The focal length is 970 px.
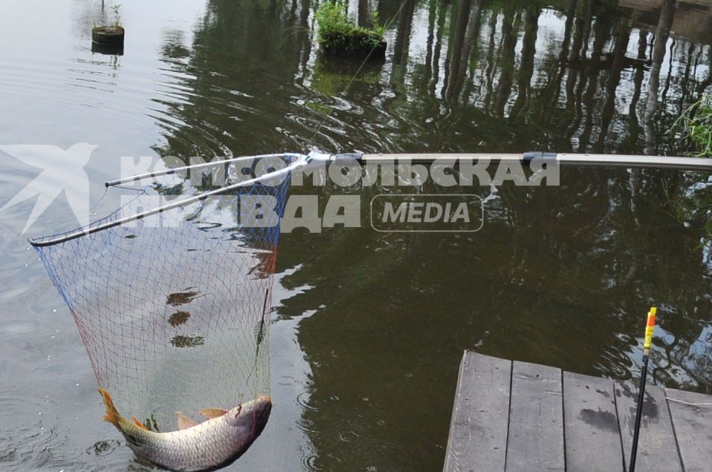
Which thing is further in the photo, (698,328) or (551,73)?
(551,73)

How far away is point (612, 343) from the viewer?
6446mm

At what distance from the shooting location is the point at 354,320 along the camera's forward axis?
6515mm

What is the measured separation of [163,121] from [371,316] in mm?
4828

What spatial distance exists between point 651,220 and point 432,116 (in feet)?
11.2

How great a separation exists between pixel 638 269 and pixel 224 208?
11.0ft

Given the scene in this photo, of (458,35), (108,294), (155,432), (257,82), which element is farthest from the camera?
(458,35)

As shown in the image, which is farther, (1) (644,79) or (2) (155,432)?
(1) (644,79)

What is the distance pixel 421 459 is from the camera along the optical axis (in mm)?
5079

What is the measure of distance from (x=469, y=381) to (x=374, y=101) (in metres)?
7.73

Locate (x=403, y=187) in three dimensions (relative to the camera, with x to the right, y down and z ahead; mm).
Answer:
(438, -458, 9090)

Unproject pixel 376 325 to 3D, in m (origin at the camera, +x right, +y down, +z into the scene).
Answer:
(0.13, 0.59, 6.46)

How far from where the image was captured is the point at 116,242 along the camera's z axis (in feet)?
24.0

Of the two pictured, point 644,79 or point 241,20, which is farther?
point 241,20

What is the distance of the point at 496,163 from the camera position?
963 centimetres

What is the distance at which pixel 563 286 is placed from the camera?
723cm

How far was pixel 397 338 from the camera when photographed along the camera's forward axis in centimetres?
630

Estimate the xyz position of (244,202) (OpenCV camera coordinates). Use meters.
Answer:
(-0.99, -0.29, 8.52)

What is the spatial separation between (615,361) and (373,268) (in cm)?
193

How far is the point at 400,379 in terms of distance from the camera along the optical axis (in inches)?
230

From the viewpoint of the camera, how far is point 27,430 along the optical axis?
495 centimetres

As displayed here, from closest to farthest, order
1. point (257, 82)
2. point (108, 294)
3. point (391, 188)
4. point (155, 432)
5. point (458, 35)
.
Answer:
point (155, 432) → point (108, 294) → point (391, 188) → point (257, 82) → point (458, 35)

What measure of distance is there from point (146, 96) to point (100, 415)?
22.5 feet
